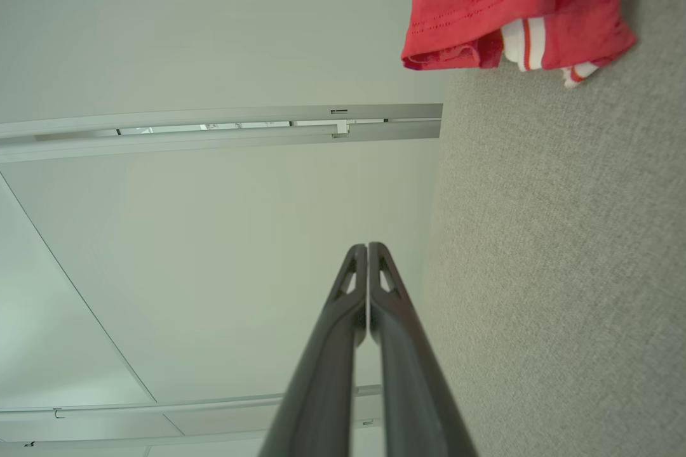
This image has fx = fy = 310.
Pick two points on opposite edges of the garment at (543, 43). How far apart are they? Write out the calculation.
Physical size ~ 12.4 cm
Opposite edges: (405, 43), (633, 43)
Apparent size = 633 - 405 = 228 px
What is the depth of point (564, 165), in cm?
16.9
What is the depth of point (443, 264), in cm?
37.8
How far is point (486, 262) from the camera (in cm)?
26.0
